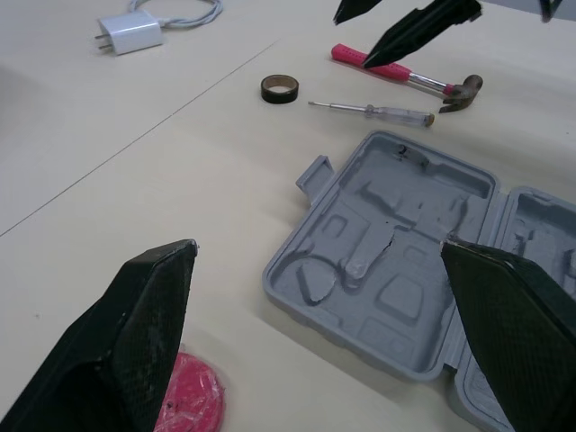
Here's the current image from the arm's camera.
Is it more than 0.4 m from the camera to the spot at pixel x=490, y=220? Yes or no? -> No
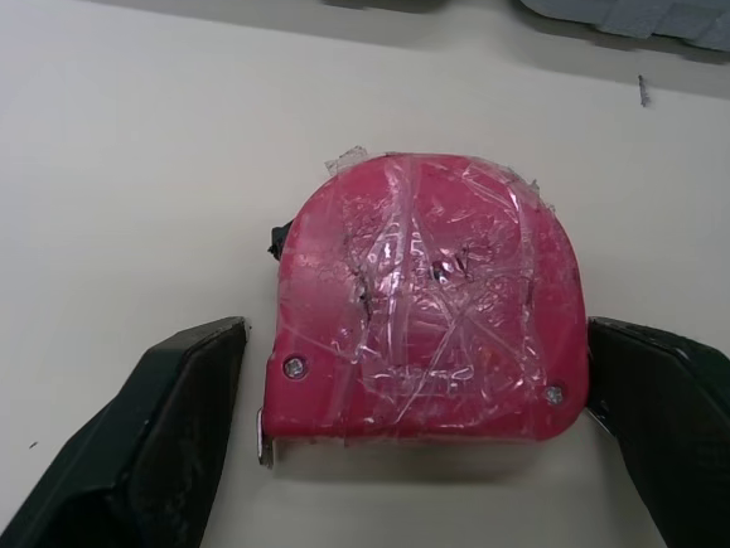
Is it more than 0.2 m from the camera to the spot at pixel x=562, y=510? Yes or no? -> No
